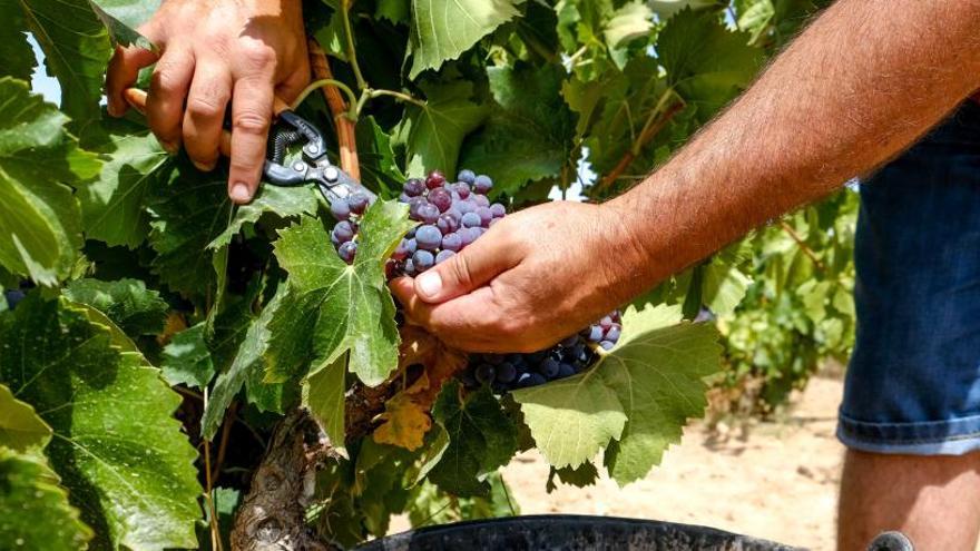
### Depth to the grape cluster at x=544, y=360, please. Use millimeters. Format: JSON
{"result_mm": 988}

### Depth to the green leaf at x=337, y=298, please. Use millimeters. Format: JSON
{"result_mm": 911}

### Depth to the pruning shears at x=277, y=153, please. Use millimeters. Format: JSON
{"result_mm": 990}

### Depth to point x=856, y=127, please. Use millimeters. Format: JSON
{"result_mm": 900}

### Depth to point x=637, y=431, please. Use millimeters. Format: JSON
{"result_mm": 981}

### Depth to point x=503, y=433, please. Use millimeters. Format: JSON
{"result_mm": 986}

